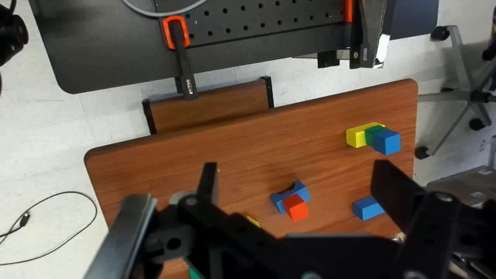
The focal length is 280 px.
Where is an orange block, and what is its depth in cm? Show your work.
Location: (295, 204)
Edge pixels: (291, 196), (301, 219)
Size in the image = √((301 - 291)² + (219 - 196)²) = 25 px
True size ≈ 4.2 cm
Depth = focal length × true size / size in the image = 280 × 4.2 / 25 = 47.0 cm
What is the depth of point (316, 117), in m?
0.505
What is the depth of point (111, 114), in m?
1.114
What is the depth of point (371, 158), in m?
0.569
